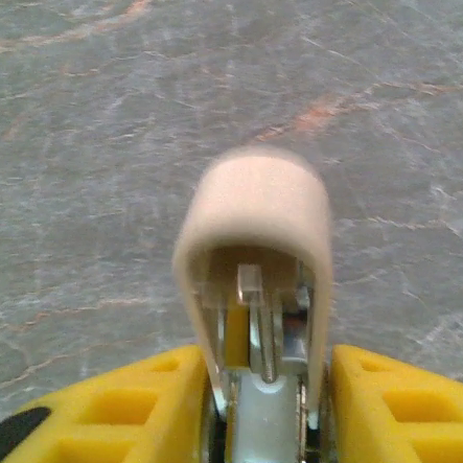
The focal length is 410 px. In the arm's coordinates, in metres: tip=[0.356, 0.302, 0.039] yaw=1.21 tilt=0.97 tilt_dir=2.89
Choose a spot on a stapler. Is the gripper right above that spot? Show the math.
Stapler: at (260, 236)
Where the gripper would land: (271, 365)
Offset right in the picture ≈ 0.005 m, ignoring height (the point only appears left of the landing spot because of the viewpoint)
Offset up in the picture ≈ 0.010 m
Picture right, in the arm's axes = (cos(yaw), sin(yaw)) = (cos(1.21), sin(1.21)) = (0.353, 0.936)
Picture up, in the arm's axes = (-sin(yaw), cos(yaw)) = (-0.936, 0.353)
Move = offset right * picture right + offset up * picture up = 0.005 * (0.353, 0.936) + 0.010 * (-0.936, 0.353) = (-0.008, 0.008) m
Target = tip + move = (0.356, 0.302) + (-0.008, 0.008) = (0.348, 0.310) m
Length of the move = sqrt((-0.008)^2 + 0.008^2) = 0.011 m
Lined up (within 0.02 m)? 0.011 < 0.02, so yes
